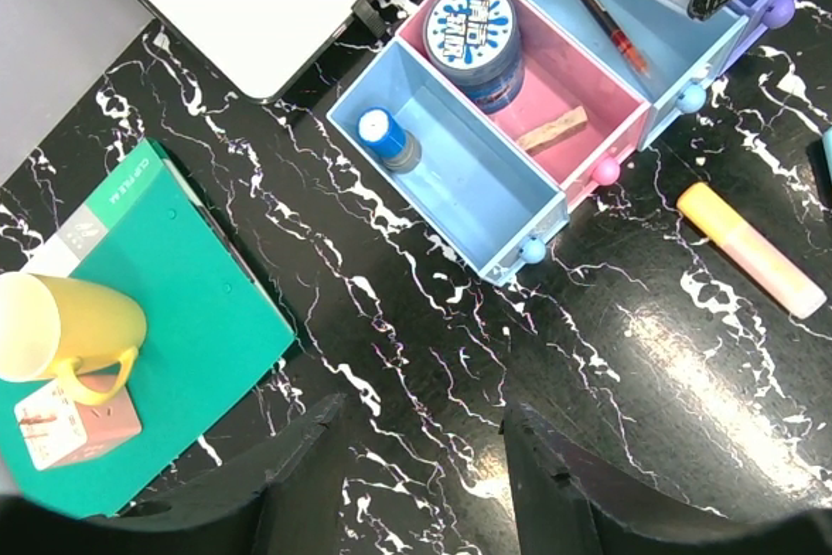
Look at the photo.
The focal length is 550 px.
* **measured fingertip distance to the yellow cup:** 41.8 cm
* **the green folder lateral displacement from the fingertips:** 25.8 cm left
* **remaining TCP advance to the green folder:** 29.8 cm
